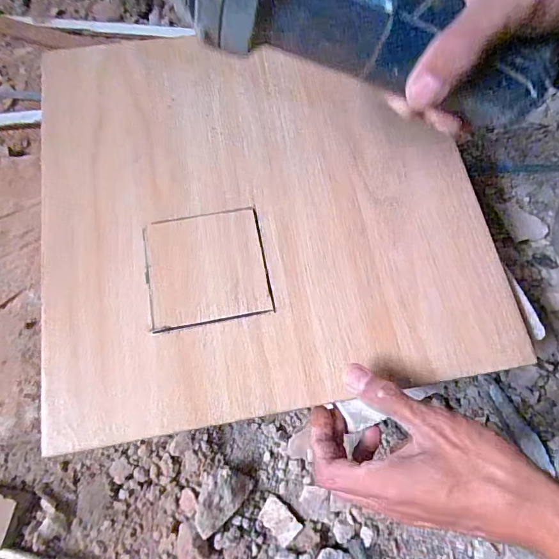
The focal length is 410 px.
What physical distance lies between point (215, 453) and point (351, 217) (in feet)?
0.85

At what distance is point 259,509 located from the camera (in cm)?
38.7

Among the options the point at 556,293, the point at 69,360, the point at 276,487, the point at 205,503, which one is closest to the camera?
the point at 69,360

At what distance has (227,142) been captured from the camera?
1.290 feet

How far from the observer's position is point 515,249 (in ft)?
1.51

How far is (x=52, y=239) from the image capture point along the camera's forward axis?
357 millimetres

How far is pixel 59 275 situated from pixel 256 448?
0.806ft

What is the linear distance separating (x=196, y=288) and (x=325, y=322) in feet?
0.37

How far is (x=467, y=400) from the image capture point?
42.1 cm

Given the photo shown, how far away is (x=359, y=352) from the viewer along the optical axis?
0.34 m

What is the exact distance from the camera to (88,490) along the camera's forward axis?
377 mm

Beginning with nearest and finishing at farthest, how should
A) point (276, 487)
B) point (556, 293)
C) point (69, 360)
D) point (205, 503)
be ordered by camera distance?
point (69, 360)
point (205, 503)
point (276, 487)
point (556, 293)

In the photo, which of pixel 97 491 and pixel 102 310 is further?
pixel 97 491

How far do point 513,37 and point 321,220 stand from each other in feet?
0.63

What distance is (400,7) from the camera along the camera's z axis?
0.705 ft

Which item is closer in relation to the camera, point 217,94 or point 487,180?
point 217,94

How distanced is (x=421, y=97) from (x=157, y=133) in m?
0.26

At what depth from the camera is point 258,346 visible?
33.4 centimetres

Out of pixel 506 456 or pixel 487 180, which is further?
pixel 487 180

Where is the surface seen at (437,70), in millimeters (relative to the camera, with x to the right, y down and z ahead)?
(84, -111, 217)

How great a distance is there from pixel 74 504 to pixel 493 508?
0.35 metres

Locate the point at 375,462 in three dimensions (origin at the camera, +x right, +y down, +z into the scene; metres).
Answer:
(0.066, 0.126, 0.281)

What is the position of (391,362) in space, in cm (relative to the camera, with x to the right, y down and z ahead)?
(9.1, 6.8, 33.4)
